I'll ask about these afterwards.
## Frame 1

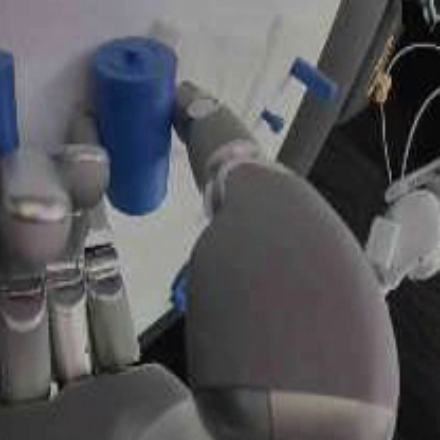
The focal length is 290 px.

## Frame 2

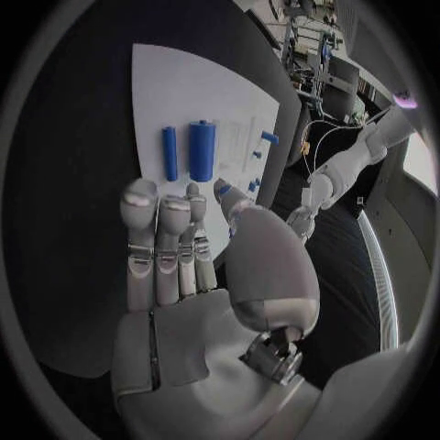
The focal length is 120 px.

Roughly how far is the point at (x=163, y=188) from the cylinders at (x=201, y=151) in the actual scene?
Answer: 6.3 centimetres
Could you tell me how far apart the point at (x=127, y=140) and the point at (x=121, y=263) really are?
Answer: 13.7 centimetres
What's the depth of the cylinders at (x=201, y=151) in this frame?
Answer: 13.3 centimetres
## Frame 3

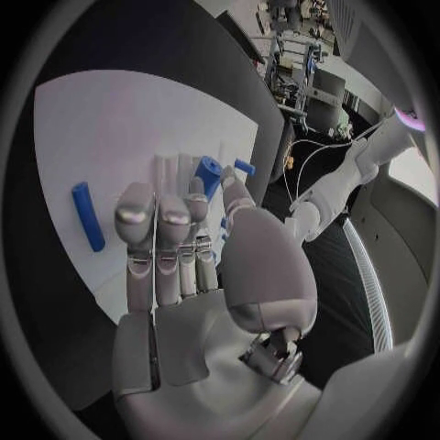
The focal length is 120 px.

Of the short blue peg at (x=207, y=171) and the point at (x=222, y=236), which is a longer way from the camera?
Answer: The point at (x=222, y=236)
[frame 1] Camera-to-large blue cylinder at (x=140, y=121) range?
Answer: 10.7 centimetres
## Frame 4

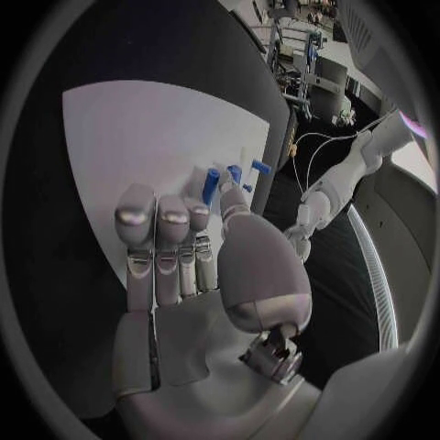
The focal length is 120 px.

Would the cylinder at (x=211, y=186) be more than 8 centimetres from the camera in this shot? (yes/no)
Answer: Yes
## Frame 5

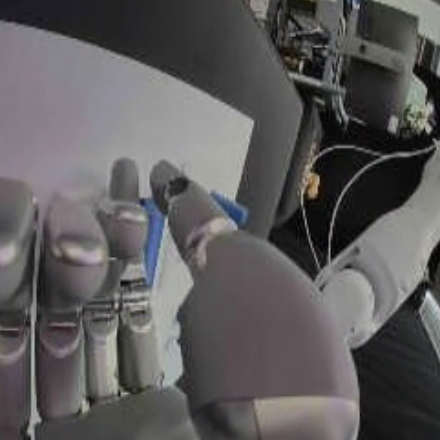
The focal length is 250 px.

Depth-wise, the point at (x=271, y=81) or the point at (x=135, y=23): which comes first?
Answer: The point at (x=135, y=23)
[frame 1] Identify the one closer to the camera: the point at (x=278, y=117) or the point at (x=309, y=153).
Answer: The point at (x=278, y=117)
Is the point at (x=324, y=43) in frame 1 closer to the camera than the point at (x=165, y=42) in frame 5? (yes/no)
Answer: No
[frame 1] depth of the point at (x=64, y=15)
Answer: 7.9 centimetres
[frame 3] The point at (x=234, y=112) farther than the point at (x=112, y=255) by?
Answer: 7.6 centimetres
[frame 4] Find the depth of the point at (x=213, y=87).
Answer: 10.3 centimetres
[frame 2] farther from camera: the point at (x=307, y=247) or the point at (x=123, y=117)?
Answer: The point at (x=307, y=247)
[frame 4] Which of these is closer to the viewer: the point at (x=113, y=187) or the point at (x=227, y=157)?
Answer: The point at (x=113, y=187)
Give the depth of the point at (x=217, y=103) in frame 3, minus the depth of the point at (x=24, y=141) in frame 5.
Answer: 6.2 centimetres
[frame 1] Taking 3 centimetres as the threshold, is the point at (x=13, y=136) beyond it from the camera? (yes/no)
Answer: Yes
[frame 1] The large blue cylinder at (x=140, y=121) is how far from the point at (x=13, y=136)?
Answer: 4.9 centimetres
